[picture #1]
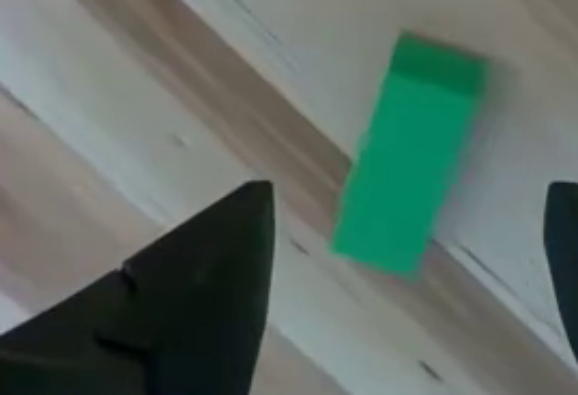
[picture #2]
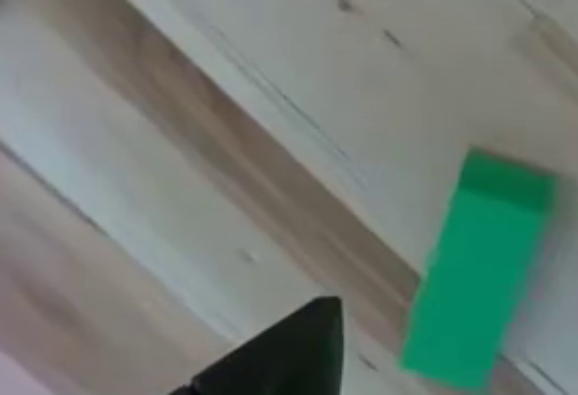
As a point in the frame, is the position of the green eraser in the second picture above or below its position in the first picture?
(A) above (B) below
B
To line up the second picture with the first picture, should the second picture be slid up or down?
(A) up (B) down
A
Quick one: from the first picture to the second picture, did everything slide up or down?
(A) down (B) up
A
